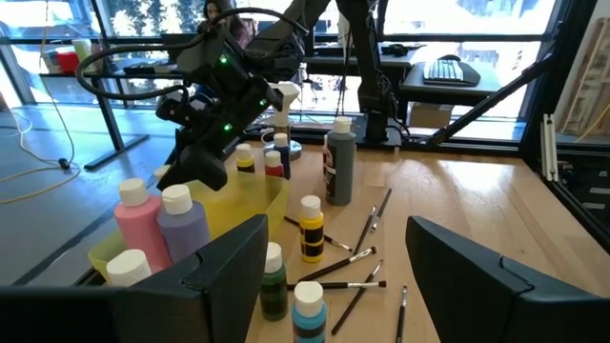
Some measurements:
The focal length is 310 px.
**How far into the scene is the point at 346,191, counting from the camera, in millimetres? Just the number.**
570

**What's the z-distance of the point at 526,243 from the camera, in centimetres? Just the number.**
48.3

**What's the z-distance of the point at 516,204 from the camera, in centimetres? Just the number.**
57.5

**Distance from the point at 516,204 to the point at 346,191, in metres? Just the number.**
0.322

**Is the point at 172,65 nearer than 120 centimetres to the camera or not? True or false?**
false

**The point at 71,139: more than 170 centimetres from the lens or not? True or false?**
true

